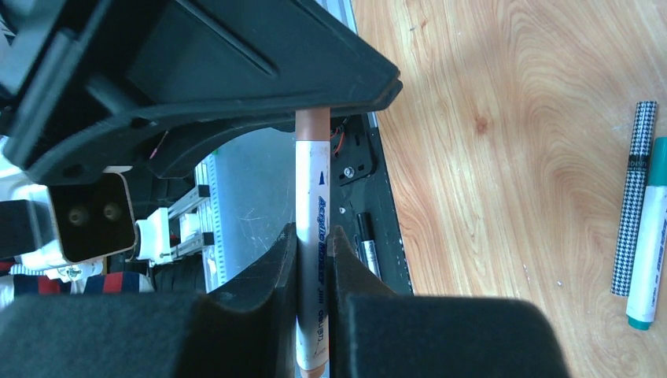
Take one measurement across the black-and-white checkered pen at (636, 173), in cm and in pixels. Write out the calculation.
Physical size ≈ 12.8 cm
Endpoints: (619, 295), (647, 101)
Apparent size = √((647 − 619)² + (295 − 101)²) = 196 px
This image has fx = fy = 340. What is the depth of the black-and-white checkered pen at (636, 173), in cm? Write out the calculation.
Depth = focal length × physical size ÷ apparent size = 340 × 12.8 ÷ 196 = 22.2 cm
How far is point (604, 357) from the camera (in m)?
0.236
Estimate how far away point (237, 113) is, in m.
0.110
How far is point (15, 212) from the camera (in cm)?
13.6
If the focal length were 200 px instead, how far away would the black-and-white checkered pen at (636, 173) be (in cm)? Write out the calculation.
Depth = focal length × physical size ÷ apparent size = 200 × 12.8 ÷ 196 = 13.1 cm
